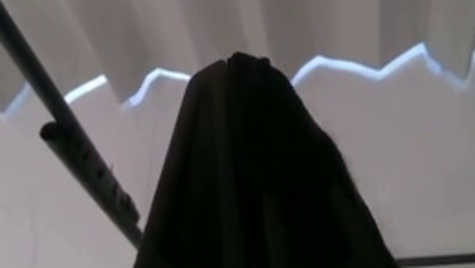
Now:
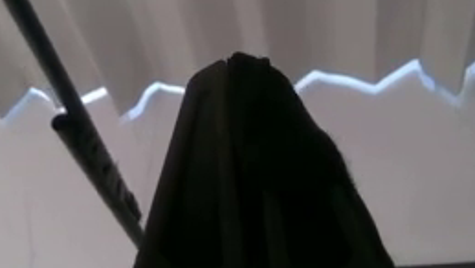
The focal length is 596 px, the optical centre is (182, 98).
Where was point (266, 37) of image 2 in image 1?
[266, 24]
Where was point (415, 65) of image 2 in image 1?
[421, 49]
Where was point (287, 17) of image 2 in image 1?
[287, 4]
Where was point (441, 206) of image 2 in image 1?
[448, 194]
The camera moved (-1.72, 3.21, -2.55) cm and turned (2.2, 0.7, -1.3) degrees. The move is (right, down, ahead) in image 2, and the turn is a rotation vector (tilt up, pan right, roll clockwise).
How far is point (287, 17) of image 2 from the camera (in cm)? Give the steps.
Match in image 1: (287, 4)
Lens distortion: small
Corrected for the turn = (287, 4) rotated by (-2.2, -0.7, 1.3) degrees = (281, 30)
Shift in y = 30 - 17 = 13 px
Pixels from centre = 30 - 98 = -68 px
Depth = (focal length * move down - pixels from centre * move ahead) / shift = (596 * 3.21 - (-68) * (-2.55)) / 13 = (1913.16 - 173.4) / 13 = 1739.76 / 13 = 133.8 cm
